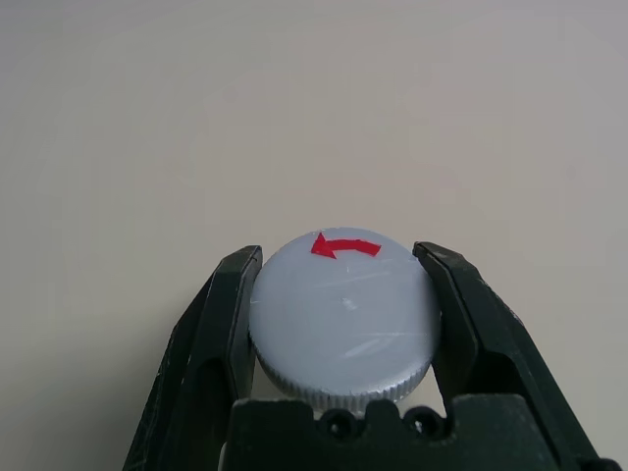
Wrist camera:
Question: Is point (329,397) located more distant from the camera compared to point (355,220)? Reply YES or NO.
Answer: NO

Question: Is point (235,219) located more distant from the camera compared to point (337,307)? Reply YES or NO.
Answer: YES

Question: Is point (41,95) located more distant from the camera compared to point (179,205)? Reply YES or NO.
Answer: YES

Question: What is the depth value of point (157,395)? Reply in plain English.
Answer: Relative to the camera, point (157,395) sits at a depth of 7.3 centimetres.

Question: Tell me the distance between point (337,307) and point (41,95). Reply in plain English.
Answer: The estimated distance from point (41,95) to point (337,307) is 30.5 centimetres.

